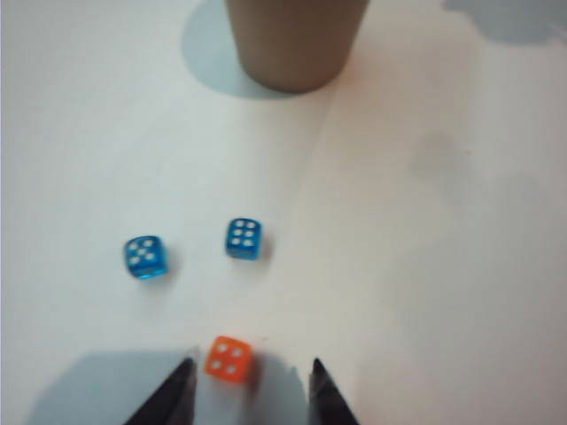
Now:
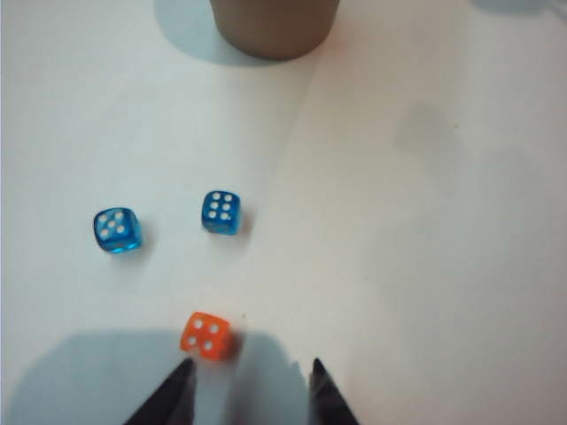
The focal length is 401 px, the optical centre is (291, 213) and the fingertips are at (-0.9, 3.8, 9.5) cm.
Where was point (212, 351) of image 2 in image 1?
[234, 373]
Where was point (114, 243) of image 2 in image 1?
[143, 270]
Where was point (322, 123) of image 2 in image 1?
[338, 153]
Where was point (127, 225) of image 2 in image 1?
[155, 252]
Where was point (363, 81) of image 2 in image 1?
[378, 111]
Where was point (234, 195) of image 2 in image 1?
[256, 222]
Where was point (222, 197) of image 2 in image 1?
[245, 225]
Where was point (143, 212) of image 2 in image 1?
[169, 239]
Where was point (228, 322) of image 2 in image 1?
[250, 345]
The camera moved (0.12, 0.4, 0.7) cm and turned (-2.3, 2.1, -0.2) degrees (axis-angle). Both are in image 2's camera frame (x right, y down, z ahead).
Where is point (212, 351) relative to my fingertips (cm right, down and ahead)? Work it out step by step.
In image 1: (234, 373)
Lens distortion: small
With the camera's turn undone = (234, 373) rotated by (2.3, -2.1, 0.2) degrees = (219, 355)
Disparity in x = 219 - 212 = 7 px, too small to triangulate
Depth by eye ≈ 11.6 cm
Right of the camera = (x - centre x) * depth / focal length = (212 - 291) * 11.6 / 401 = -2.3 cm
Down from the camera = (y - centre y) * depth / focal length = (351 - 213) * 11.6 / 401 = 4.0 cm
Offset = (right, down, depth) - fingertips = (-2.3, 4.0, 11.6) - (-0.9, 3.8, 9.5) = (-1.4, 0.2, 2.1) cm
Would the fingertips close on that exact spot? no
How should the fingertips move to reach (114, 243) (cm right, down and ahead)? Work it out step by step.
In image 1: (143, 270)
Lens distortion: small, but the shift is too small to rely on once the turn is undone
Depth by eye ≈ 12.9 cm
Right of the camera = (x - centre x) * depth / focal length = (114 - 291) * 12.9 / 401 = -5.7 cm
Down from the camera = (y - centre y) * depth / focal length = (243 - 213) * 12.9 / 401 = 1.0 cm
Offset = (right, down, depth) - fingertips = (-5.7, 1.0, 12.9) - (-0.9, 3.8, 9.5) = (-4.8, -2.8, 3.4) cm
Would the fingertips close on that exact spot? no
